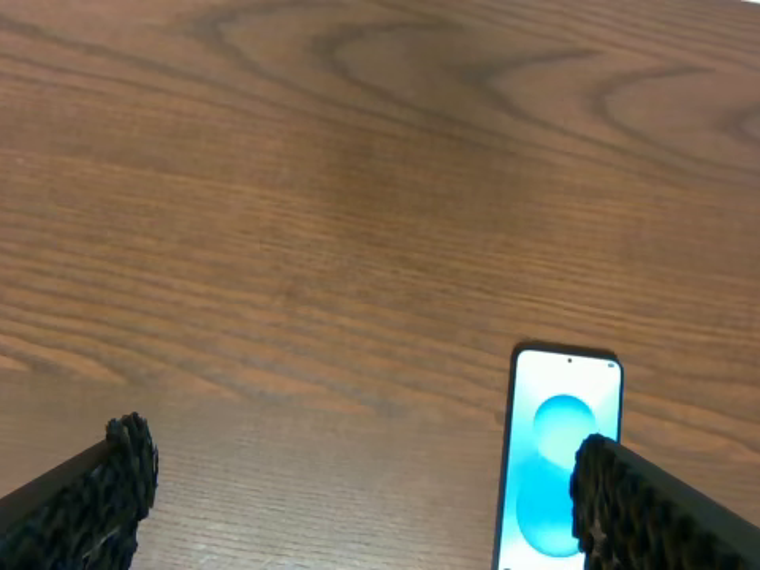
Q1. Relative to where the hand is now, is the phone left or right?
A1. right

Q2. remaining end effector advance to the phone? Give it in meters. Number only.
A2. 0.211

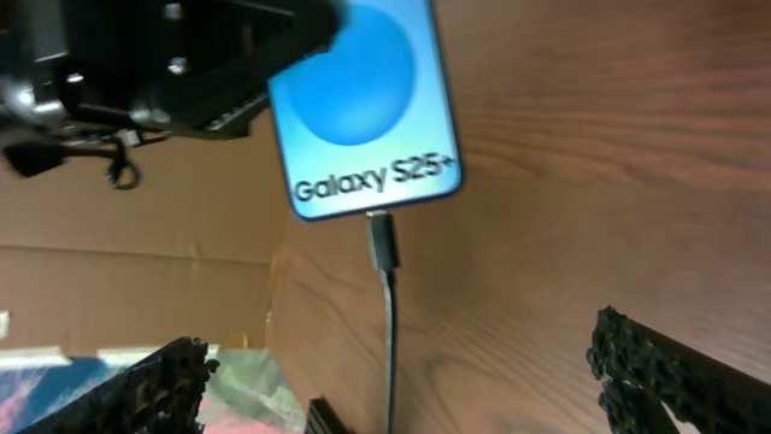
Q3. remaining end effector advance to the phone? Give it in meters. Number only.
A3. 0.085

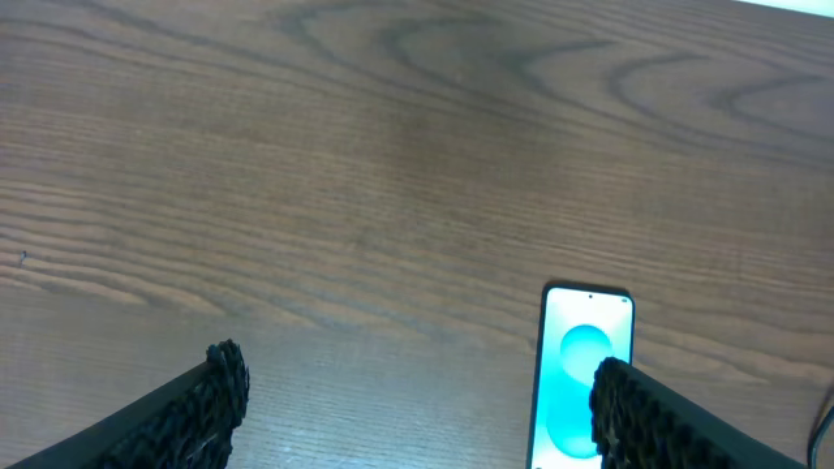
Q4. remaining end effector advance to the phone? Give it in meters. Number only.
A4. 0.207

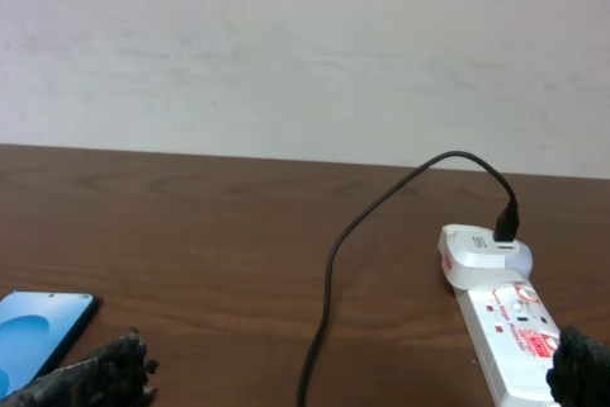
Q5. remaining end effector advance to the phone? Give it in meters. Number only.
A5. 0.155

